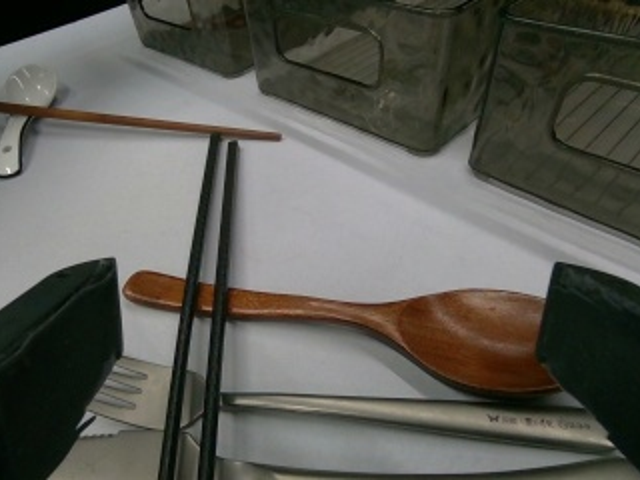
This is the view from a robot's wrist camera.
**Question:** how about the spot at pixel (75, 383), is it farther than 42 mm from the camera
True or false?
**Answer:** True.

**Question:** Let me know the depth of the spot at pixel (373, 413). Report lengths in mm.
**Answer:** Approx. 143 mm.

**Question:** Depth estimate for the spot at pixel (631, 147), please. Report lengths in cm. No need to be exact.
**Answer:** Approx. 23 cm.

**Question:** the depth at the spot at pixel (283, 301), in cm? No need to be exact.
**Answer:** Approx. 17 cm.

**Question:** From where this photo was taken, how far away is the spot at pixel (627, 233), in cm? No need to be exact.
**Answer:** Approx. 19 cm.

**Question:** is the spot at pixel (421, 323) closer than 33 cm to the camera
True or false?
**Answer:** True.

